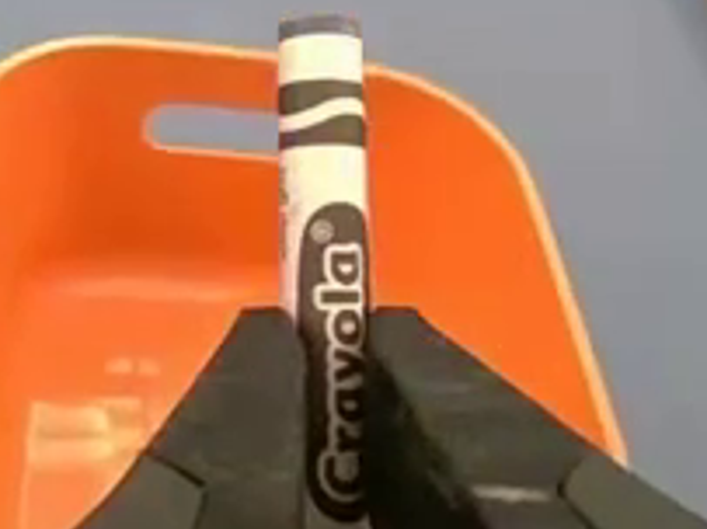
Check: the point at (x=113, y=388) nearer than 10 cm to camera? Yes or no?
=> no
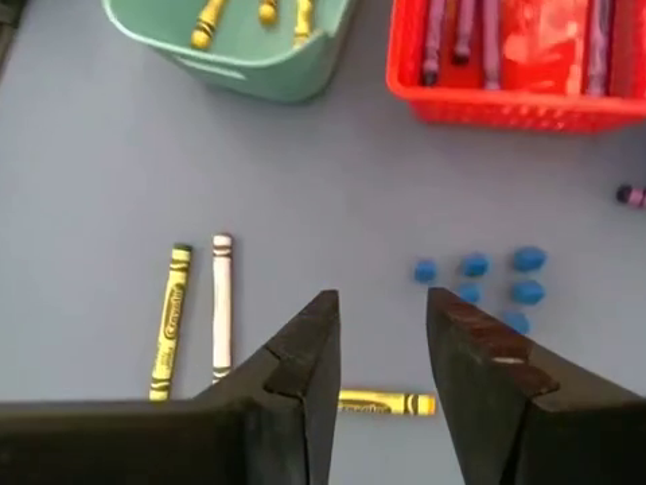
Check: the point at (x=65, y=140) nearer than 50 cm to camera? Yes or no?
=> yes
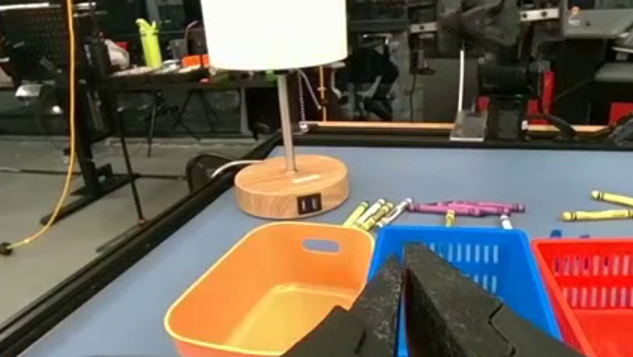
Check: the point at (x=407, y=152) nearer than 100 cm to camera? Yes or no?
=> yes
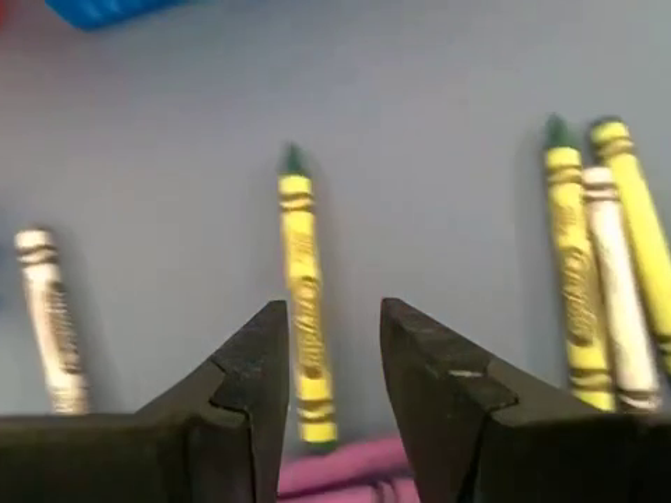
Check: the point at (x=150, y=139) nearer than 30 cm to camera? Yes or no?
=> yes
